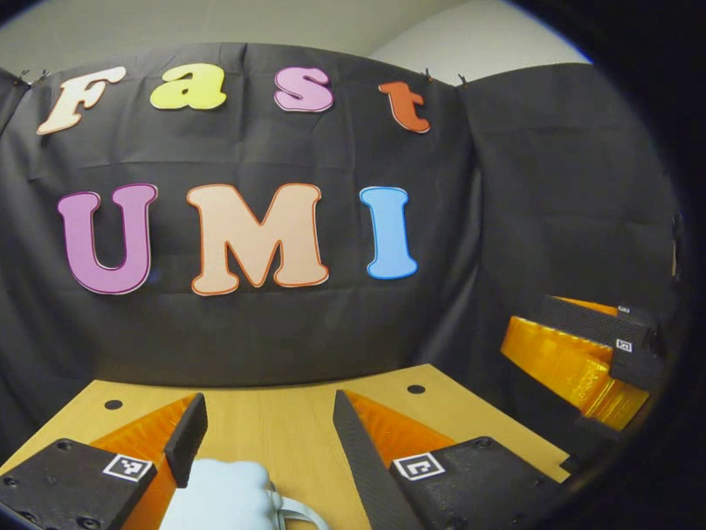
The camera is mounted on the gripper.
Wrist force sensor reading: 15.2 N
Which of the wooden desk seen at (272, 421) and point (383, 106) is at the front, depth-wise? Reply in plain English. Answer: That would be the wooden desk seen at (272, 421).
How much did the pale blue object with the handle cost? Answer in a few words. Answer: Can't tell from the photo.
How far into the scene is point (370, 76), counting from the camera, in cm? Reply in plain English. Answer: The camera is 72 cm from point (370, 76).
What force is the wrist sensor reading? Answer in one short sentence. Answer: The wrist force sensor reads 15.2 N.
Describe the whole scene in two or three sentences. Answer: A gripper with black and orange fingers reaches over a wooden table towards a pale blue object with a loop handle. Behind the table hangs a black cloth with colourful letters spelling "Fast UMI". Another black and orange gripper is visible at the right.
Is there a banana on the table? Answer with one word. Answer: No
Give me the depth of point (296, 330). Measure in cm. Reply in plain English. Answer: Approximately 71 cm.
